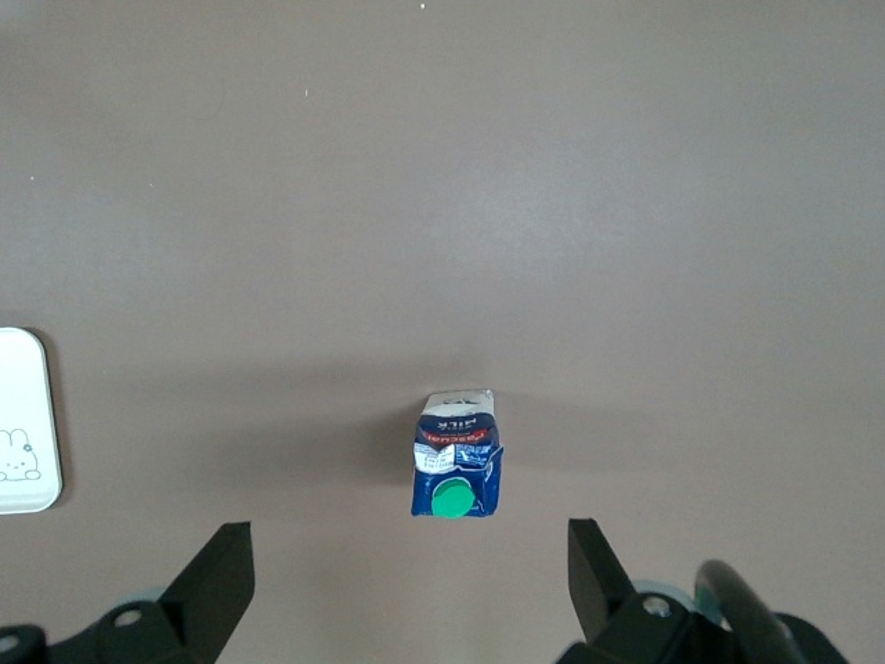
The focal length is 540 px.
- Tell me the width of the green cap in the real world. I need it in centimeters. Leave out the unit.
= 3.4
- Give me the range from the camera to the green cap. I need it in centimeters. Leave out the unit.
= 42.0
